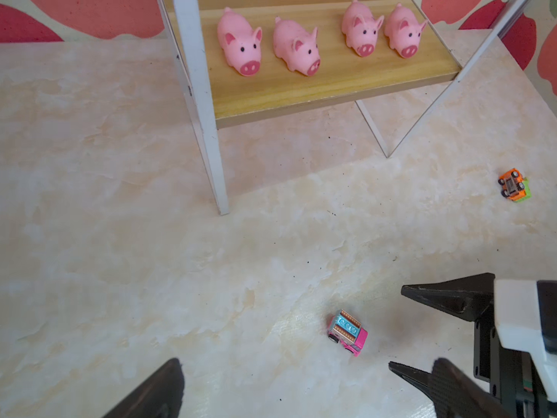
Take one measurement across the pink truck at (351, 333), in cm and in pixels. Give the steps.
True span ≈ 4.5 cm
Opposite edges: (331, 320), (364, 343)
Span in pixels = √((364 - 331)² + (343 - 320)²) = 40 px
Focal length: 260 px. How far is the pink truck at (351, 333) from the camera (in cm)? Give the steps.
Depth = focal length · true span / span in pixels = 260 · 4.5 / 40 = 29.2 cm
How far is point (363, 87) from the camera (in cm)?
25.2
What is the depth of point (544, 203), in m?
0.470
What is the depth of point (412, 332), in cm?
33.7
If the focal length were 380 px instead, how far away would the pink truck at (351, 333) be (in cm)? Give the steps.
Depth = focal length · true span / span in pixels = 380 · 4.5 / 40 = 42.8 cm
